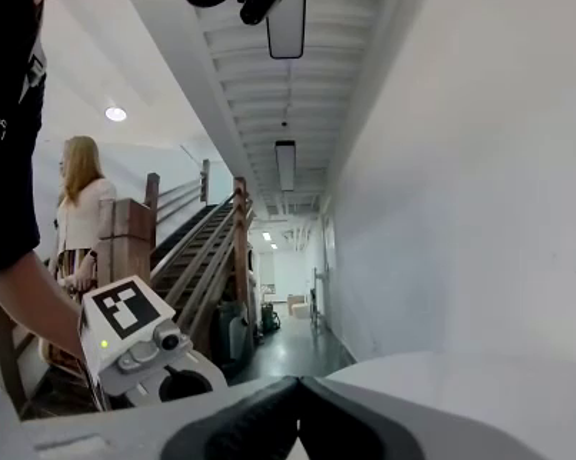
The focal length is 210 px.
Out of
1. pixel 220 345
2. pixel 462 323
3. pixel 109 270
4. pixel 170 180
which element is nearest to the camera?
pixel 462 323

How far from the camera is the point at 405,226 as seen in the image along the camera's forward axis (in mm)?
1081

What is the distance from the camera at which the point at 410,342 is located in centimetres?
92.4

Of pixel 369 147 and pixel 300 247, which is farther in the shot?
pixel 300 247

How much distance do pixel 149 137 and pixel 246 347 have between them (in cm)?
408.8

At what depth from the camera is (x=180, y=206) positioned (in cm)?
444.4

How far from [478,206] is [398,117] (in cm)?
77.7

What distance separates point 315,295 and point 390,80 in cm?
367.1

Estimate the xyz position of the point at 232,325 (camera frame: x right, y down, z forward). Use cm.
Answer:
(-61.2, 100.3, 213.8)

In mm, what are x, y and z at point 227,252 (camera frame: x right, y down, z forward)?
(-789, 278, 2788)

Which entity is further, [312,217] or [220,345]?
[312,217]

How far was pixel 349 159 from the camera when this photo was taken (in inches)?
87.45

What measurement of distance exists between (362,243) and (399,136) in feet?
3.286

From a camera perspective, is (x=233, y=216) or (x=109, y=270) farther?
(x=233, y=216)

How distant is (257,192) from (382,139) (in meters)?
3.151

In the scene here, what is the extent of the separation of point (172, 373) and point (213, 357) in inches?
89.56

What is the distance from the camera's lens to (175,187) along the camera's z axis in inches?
175.33

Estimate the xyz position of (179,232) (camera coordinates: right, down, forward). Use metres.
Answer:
(-2.135, -0.004, 4.067)

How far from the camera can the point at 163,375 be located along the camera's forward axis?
0.168 m

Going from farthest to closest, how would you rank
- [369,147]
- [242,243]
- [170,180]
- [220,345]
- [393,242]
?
1. [170,180]
2. [242,243]
3. [220,345]
4. [369,147]
5. [393,242]

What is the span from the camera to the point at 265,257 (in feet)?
15.301

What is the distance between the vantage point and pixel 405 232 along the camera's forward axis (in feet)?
3.537

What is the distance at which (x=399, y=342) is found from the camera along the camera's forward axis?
1.048 m
